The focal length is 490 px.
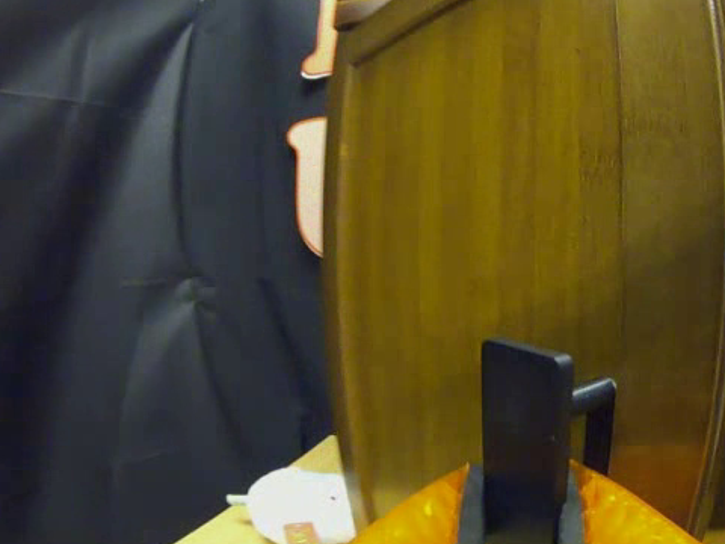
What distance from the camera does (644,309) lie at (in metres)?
0.13

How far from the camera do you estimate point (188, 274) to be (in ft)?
3.18

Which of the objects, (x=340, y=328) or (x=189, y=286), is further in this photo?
(x=189, y=286)

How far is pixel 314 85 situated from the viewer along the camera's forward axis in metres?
0.87

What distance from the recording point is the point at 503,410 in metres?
0.11

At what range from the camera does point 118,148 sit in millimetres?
873

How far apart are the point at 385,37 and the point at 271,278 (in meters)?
0.77

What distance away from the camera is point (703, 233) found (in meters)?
0.11

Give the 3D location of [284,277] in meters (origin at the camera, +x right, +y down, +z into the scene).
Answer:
(-0.159, 0.013, 0.969)

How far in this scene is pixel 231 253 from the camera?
0.99 m

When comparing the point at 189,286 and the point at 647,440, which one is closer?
the point at 647,440

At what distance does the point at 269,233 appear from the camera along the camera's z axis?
0.98m

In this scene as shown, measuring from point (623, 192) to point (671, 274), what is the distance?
3.4 centimetres

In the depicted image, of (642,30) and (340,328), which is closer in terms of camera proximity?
(642,30)

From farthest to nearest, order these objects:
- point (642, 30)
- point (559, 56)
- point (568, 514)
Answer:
point (559, 56) > point (642, 30) > point (568, 514)

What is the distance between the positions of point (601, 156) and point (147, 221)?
944 millimetres

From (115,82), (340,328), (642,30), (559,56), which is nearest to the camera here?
(642,30)

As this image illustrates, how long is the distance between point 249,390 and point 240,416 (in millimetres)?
69

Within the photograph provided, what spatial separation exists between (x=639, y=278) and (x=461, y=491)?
8.9 centimetres

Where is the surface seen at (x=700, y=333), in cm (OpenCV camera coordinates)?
(9.2, 2.1, 10.9)

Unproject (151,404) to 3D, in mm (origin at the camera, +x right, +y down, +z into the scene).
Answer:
(-444, 295, 887)

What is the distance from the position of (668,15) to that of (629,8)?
1.8cm

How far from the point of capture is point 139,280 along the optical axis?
905mm
